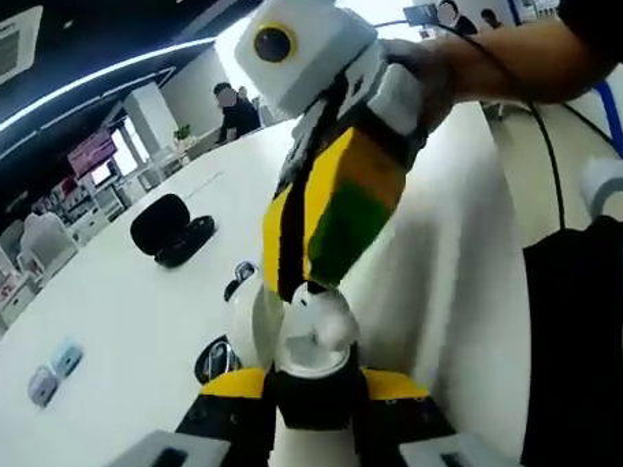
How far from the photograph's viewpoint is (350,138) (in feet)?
0.27

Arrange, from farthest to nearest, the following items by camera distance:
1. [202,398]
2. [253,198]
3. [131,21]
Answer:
[131,21] > [253,198] > [202,398]

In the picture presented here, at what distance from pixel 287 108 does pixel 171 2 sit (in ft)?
13.65

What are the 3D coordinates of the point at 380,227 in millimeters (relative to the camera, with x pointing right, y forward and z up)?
(20, 83, 2)

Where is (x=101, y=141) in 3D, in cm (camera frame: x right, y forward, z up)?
(-226.3, 238.7, 98.6)

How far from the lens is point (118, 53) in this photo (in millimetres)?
2901

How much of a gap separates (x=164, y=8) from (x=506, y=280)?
438.0cm

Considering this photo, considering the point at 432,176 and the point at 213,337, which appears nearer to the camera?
the point at 213,337

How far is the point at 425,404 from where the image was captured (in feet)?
0.23

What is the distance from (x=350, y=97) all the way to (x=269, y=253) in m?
0.07

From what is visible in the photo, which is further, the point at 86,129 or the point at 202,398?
the point at 86,129

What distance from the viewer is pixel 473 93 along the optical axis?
0.607 feet

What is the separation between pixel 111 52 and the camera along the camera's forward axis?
2.73 metres

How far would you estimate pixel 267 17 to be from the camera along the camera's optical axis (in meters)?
0.12

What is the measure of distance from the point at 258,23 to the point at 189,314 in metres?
0.22

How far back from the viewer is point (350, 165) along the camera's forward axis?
8.1 cm

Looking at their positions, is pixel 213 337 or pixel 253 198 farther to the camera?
pixel 253 198

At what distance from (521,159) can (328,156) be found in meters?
1.95

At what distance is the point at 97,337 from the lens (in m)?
0.24

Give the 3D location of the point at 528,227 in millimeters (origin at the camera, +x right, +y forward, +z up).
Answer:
(955, 1011, 25)

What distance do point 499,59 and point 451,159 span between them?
0.12 m

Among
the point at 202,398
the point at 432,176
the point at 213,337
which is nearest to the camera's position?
the point at 202,398

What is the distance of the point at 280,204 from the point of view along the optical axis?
115 mm
